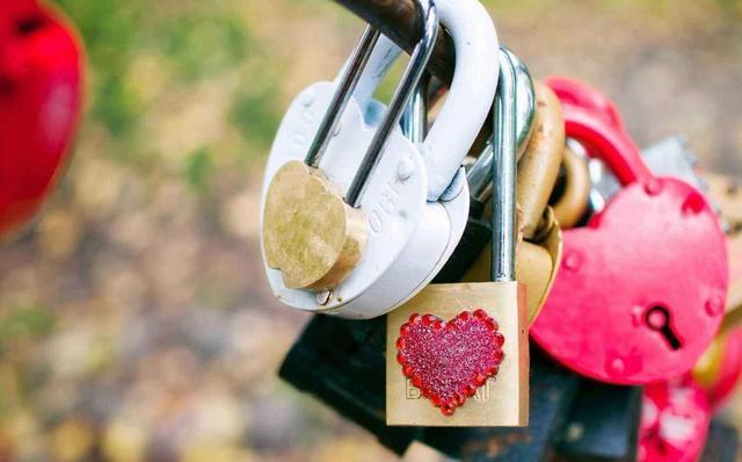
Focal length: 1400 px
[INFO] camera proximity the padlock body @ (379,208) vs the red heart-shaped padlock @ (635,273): The padlock body
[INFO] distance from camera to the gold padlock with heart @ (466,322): 39.0 cm
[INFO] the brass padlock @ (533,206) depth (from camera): 43.4 cm
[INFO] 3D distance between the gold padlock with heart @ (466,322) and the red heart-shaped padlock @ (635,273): 8.2 cm
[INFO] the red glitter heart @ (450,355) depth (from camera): 39.1 cm
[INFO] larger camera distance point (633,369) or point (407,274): Point (633,369)
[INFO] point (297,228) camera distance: 39.7 cm
